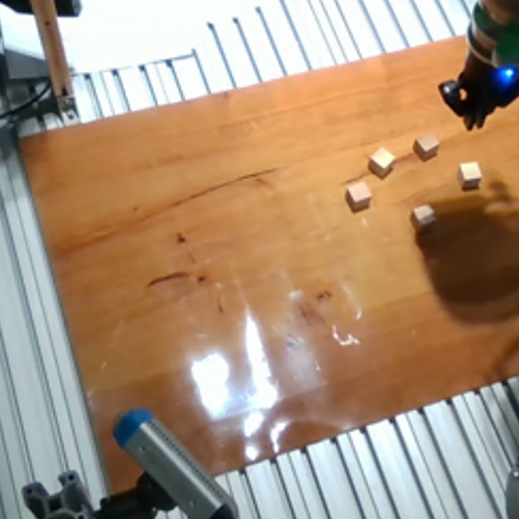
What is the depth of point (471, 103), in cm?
129.9
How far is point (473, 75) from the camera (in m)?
1.235
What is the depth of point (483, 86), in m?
1.248
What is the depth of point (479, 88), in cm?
125.8
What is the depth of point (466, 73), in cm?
124.0
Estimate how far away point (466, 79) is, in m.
1.241
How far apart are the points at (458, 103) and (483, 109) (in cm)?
5.8
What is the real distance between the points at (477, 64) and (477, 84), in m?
0.045
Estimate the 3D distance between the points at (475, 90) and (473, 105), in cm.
3.9
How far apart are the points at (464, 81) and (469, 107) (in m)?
0.055
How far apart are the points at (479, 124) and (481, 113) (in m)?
0.025
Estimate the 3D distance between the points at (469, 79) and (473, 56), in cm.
3.9
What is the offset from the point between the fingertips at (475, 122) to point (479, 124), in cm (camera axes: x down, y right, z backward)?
0.4, 0.4, 1.2
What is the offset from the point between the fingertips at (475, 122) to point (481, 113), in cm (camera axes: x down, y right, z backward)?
-0.8, 0.4, 3.3
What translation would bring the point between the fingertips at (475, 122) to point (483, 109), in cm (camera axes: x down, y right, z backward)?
-1.3, 0.6, 3.5
